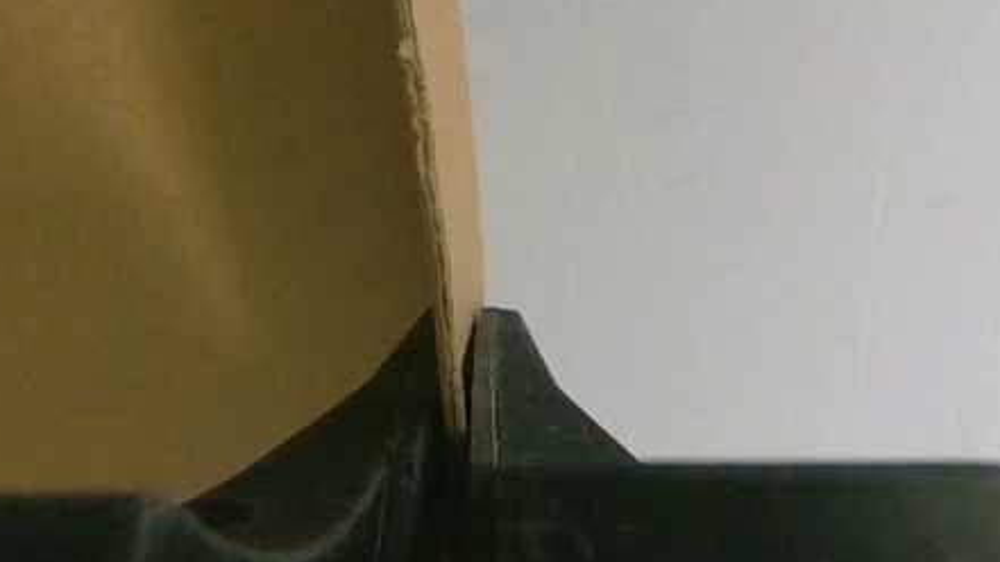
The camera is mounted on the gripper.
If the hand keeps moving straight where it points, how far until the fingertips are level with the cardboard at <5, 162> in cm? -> 4.4
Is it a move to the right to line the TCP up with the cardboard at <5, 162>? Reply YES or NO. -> NO.
